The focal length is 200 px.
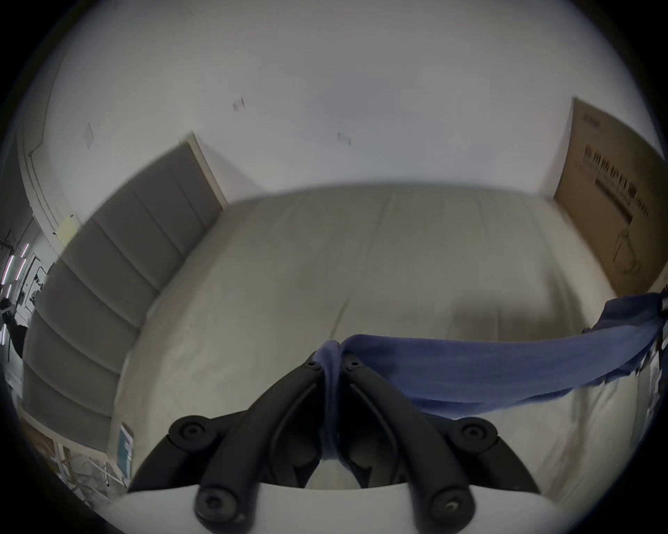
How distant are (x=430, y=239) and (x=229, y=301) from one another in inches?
18.47

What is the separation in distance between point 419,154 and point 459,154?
0.466ft

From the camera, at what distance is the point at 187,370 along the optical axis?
294mm

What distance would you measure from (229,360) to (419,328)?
13.19 inches

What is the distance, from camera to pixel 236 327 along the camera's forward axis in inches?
13.69

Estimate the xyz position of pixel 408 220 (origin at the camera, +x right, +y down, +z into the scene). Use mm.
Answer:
(186, -119, 466)

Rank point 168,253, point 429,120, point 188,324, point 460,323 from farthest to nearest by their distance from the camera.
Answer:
1. point 168,253
2. point 429,120
3. point 188,324
4. point 460,323

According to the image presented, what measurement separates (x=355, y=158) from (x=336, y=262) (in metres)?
0.416

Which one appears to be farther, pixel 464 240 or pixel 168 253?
pixel 168 253

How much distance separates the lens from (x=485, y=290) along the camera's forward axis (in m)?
0.298

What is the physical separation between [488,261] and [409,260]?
18.1 cm

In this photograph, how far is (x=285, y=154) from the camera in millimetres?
628

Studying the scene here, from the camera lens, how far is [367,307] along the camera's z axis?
12.99 inches

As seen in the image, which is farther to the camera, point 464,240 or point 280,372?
point 464,240

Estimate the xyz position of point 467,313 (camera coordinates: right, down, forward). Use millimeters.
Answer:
(224, 76, 280)

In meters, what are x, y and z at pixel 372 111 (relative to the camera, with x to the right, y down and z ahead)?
(0.117, -0.480, 0.472)

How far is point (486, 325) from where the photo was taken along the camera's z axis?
255 millimetres

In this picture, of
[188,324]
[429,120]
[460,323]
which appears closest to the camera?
[460,323]

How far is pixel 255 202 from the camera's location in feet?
2.357

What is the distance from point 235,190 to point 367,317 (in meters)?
0.798

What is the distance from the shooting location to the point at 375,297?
0.339m

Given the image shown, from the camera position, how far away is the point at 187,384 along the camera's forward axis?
0.273 meters

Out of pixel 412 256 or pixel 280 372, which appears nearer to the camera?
pixel 280 372
